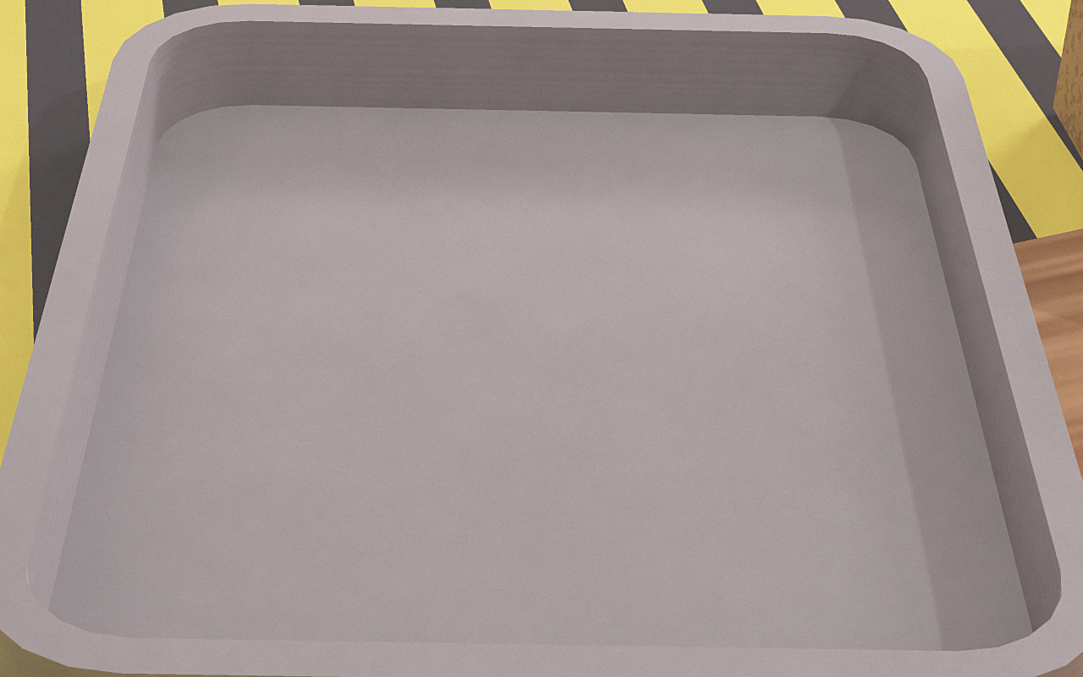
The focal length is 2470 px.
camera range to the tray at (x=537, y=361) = 18 inches
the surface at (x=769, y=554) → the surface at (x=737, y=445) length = 1 inch
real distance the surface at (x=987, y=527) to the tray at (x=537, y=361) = 3 inches
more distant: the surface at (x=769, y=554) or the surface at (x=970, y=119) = the surface at (x=970, y=119)
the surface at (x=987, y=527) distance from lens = 16 inches
